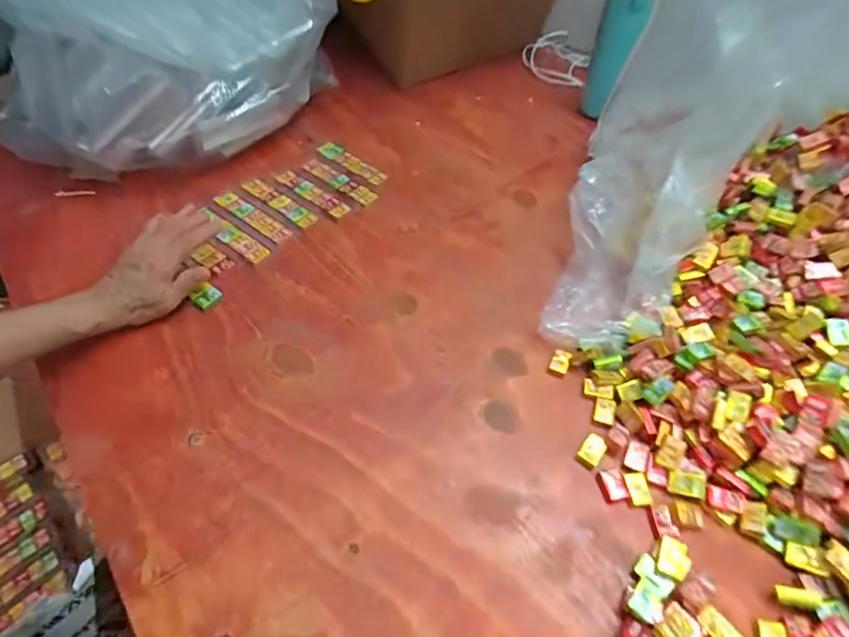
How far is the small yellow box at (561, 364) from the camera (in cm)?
47.4
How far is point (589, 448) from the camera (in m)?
0.41
